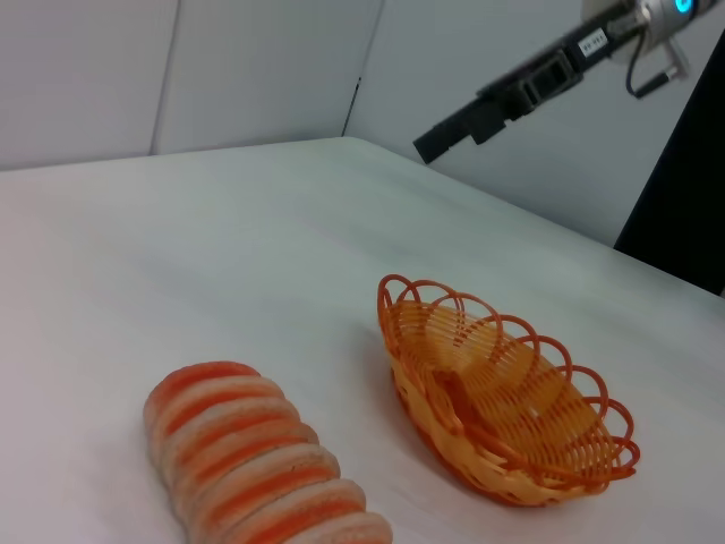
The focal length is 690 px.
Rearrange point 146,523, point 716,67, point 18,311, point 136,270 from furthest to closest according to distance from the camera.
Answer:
point 716,67 → point 136,270 → point 18,311 → point 146,523

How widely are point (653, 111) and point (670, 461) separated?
50.3 centimetres

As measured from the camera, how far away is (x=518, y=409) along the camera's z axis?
395 mm

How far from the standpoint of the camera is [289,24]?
70.4 cm

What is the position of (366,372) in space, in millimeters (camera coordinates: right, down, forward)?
(7, 56, 397)

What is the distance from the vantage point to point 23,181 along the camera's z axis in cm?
47.9

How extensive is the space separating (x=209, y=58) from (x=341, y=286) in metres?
0.266

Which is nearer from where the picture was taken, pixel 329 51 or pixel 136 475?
pixel 136 475

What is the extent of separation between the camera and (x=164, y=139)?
0.616 m

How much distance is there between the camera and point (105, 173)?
538mm

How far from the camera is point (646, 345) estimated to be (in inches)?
22.86

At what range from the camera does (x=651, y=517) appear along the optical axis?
14.16 inches

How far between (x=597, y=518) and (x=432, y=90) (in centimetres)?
64.6

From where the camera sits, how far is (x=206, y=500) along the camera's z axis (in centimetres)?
23.8

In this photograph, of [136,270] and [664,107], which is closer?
[136,270]

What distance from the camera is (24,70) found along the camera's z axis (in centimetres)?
46.1

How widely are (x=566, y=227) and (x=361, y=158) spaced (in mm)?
270

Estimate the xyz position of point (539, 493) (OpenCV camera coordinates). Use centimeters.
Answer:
(8.2, 9.7, 31.0)

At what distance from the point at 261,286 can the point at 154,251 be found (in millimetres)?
72

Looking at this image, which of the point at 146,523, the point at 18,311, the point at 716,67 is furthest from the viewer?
the point at 716,67

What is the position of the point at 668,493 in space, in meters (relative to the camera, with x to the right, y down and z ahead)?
(0.173, 0.120, 0.385)

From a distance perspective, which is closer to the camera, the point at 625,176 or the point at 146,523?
the point at 146,523

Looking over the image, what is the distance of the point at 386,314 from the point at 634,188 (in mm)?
532
